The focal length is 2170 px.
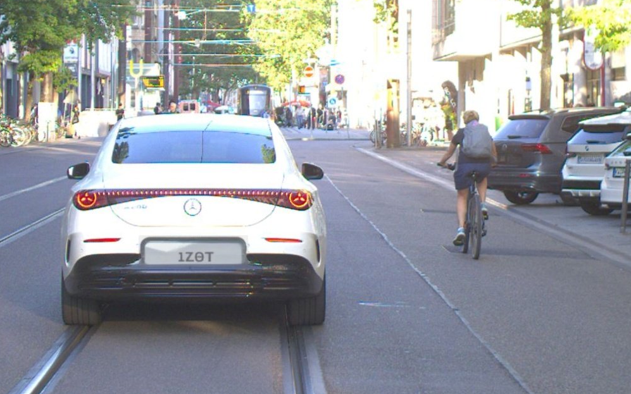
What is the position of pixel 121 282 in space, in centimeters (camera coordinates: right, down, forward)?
(-124, 54, 1385)

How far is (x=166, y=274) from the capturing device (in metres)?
13.9

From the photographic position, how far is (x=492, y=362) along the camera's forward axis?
13357 millimetres

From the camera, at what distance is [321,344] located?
1410 cm

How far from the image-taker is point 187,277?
13.7 m

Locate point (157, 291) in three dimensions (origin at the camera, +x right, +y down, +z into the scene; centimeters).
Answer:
(-101, 60, 1388)

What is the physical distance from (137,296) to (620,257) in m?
11.2

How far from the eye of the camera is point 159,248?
45.3 feet

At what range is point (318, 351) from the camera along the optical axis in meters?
14.0

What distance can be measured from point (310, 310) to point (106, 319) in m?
1.36

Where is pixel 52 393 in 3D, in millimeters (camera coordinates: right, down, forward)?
(-1408, 1045, 11614)

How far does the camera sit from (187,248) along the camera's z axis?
13.8 m

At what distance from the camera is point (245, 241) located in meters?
13.8

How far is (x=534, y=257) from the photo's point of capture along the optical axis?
2331cm
